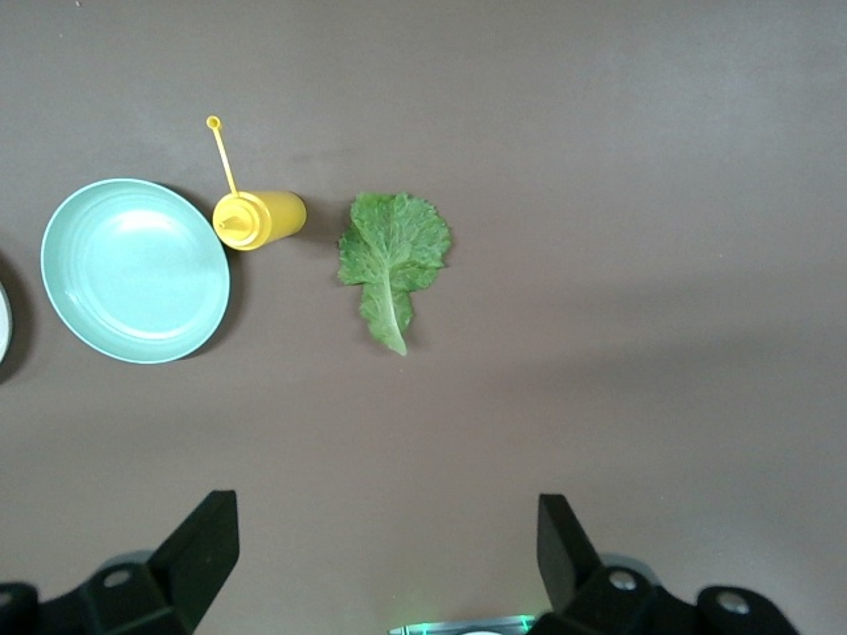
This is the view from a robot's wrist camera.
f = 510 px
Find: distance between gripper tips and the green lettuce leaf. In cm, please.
40.5 centimeters.
